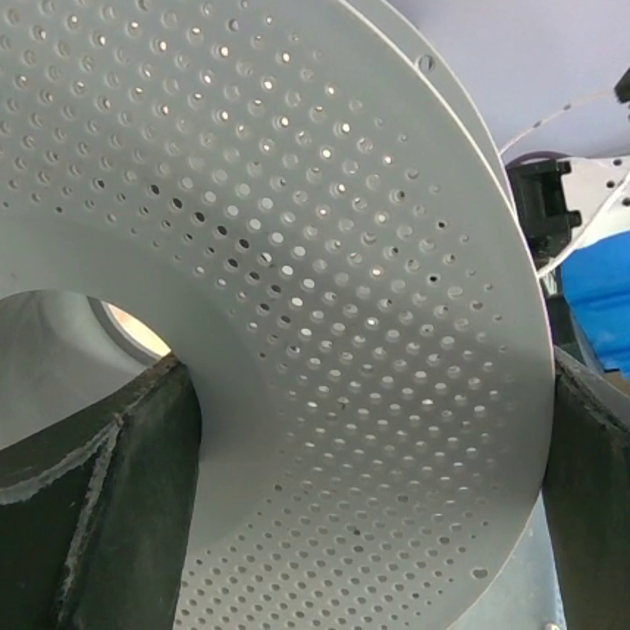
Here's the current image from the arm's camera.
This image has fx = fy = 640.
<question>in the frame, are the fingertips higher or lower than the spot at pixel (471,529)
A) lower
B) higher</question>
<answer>B) higher</answer>
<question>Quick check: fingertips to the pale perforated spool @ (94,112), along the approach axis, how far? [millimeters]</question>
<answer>6 millimeters</answer>
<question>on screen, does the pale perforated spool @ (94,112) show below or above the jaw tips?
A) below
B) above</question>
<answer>B) above</answer>
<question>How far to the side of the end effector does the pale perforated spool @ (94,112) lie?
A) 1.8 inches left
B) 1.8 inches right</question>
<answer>A) 1.8 inches left</answer>
